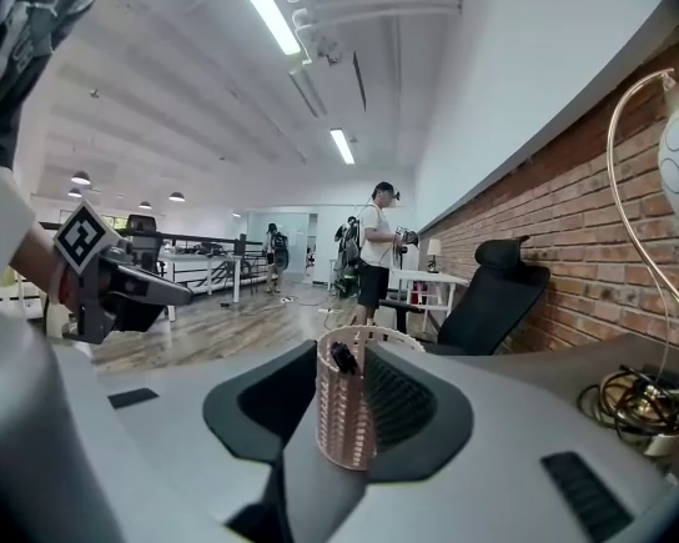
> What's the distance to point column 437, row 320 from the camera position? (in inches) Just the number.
89.5
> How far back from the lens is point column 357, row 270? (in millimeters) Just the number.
2059
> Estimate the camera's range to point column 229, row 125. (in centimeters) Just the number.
308.8
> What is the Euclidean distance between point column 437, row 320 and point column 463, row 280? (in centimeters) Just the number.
99.8
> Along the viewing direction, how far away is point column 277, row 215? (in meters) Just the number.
5.378
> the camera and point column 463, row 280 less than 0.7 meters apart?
no
